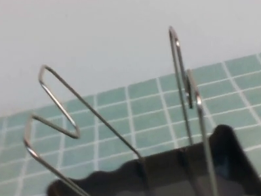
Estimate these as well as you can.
How far is pixel (171,31) from pixel (232,70) in centimeters? Just the number. -> 10.5
Say the depth of pixel (232,70). [centimeters] Just the number. -> 59.3
What is the distance between the camera and pixel (238,77) in centimeters? Just the number. -> 57.3
Is pixel (115,155) more in the foreground than pixel (171,31)? -> yes
Quick sanity check: pixel (92,132) more than 40 centimetres out from the camera? -> yes
